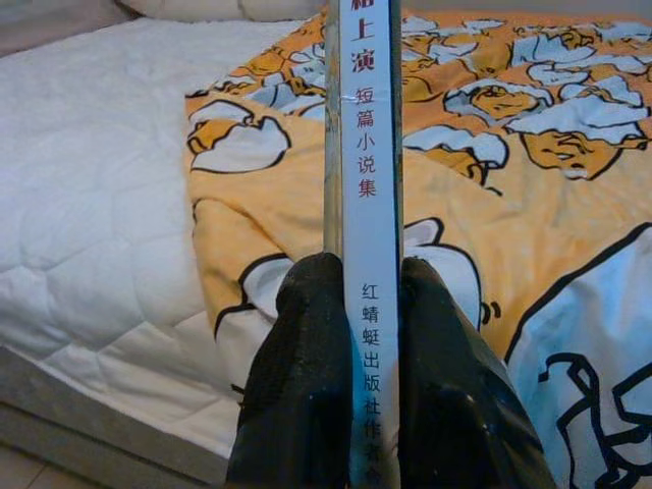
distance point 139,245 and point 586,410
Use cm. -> 42.2
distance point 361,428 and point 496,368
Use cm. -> 2.5
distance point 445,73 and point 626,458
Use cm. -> 66.1
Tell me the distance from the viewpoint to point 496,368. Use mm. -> 65
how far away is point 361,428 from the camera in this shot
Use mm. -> 72
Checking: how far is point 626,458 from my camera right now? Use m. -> 0.252
